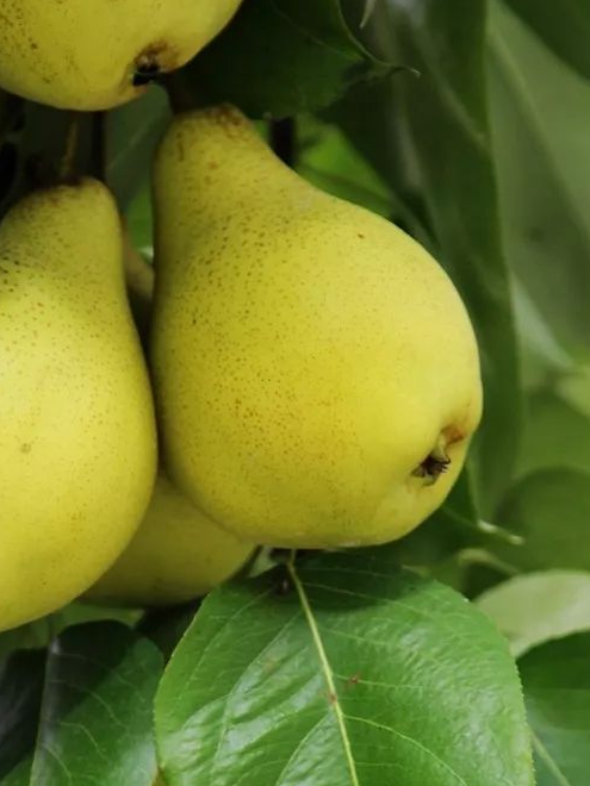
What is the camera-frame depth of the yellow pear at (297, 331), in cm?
81.3
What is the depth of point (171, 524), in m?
0.860
